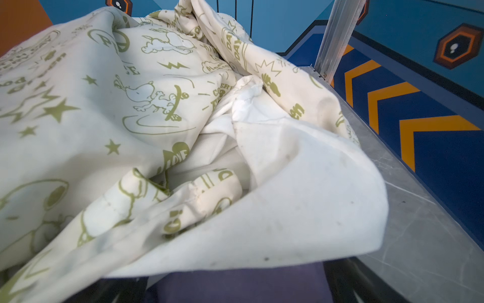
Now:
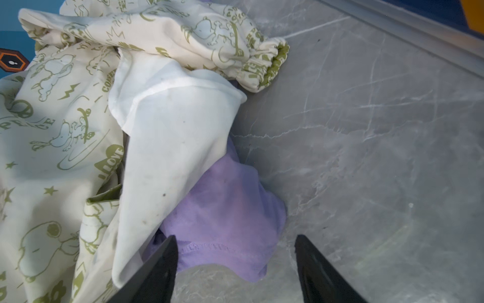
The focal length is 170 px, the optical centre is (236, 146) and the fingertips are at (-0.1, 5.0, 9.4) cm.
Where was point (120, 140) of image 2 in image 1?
[192, 143]
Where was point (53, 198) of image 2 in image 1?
[104, 158]
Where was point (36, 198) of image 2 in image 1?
[92, 144]
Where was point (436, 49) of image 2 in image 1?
out of view
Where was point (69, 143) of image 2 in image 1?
[144, 106]
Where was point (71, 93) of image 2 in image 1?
[173, 68]
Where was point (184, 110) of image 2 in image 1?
[354, 189]
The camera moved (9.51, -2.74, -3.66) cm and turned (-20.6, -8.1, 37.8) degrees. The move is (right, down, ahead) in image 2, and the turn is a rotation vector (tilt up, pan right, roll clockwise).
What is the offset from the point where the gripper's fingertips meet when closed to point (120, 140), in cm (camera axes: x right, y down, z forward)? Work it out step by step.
In image 1: (192, 143)
Lens distortion: small
With the camera's turn undone = (192, 143) rotated by (20.6, 8.1, -37.8) degrees = (202, 106)
Disparity in x = 202 - 120 = 82 px
Pixels from centre = 202 - 236 = -34 px
Depth = (focal length * move right - pixels from centre * move ahead) / disparity = (170 * 9.51 - (-34) * (-3.66)) / 82 = (1616.7 - 124.44) / 82 = 1492.26 / 82 = 18.2 cm
Right of the camera = (x - centre x) * depth / focal length = (120 - 236) * 18.2 / 170 = -12.4 cm
Down from the camera = (y - centre y) * depth / focal length = (140 - 146) * 18.2 / 170 = -0.6 cm
Offset = (right, down, depth) - fingertips = (-12.4, -0.6, 18.2) - (-0.1, 5.0, 9.4) = (-12.3, -5.6, 8.8) cm
Would the fingertips close on that exact spot? no
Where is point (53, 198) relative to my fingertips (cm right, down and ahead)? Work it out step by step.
In image 1: (104, 158)
Lens distortion: small
With the camera's turn undone = (104, 158) rotated by (20.6, 8.1, -37.8) degrees = (154, 165)
Disparity in x = 154 - 53 = 101 px
Pixels from centre = 154 - 236 = -82 px
Depth = (focal length * move right - pixels from centre * move ahead) / disparity = (170 * 9.51 - (-82) * (-3.66)) / 101 = (1616.7 - 300.12) / 101 = 1316.58 / 101 = 13.0 cm
Right of the camera ≈ -14.0 cm
Down from the camera ≈ 3.7 cm
Offset = (right, down, depth) - fingertips = (-14.0, 3.7, 13.0) - (-0.1, 5.0, 9.4) = (-13.9, -1.3, 3.6) cm
Would the fingertips close on that exact spot? no
